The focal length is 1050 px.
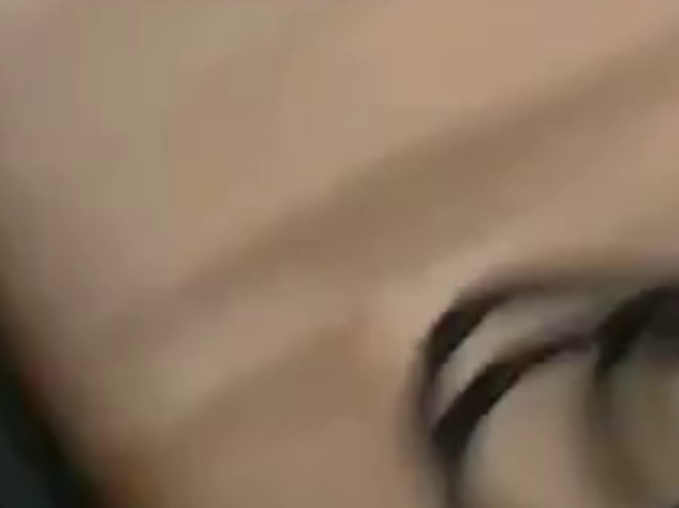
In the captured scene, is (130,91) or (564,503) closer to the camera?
(564,503)

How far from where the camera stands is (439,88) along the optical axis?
0.651 feet

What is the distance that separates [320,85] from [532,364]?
0.216ft

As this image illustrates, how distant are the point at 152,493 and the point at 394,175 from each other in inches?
3.12

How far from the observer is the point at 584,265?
0.190 metres

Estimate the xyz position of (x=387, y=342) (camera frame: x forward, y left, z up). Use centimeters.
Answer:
(20.1, -1.0, -1.7)

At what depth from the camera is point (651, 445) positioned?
0.183 m

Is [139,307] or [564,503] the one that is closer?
[564,503]

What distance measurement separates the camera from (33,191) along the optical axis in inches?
8.65

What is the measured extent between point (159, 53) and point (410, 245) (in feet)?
0.197

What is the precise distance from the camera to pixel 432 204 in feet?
0.652

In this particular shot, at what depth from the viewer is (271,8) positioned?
0.680ft

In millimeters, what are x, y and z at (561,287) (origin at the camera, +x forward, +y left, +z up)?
(191, -41, -6)

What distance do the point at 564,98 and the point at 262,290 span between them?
0.223 feet

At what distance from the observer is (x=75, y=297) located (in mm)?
218

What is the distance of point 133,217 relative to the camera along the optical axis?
0.214 metres

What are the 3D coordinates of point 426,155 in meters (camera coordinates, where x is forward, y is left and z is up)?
(0.199, -0.017, 0.018)

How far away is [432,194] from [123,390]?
0.238ft

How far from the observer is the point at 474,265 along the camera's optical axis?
19.6 centimetres

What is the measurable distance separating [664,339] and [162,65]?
10.8 centimetres
